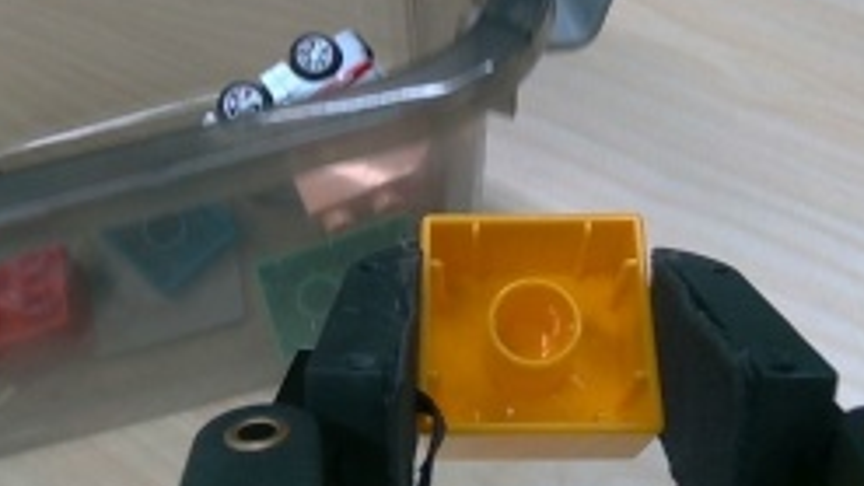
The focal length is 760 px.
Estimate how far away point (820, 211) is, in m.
0.259
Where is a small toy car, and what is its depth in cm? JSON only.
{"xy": [330, 61], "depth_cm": 24.4}
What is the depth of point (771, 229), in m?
0.257
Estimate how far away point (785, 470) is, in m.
0.074
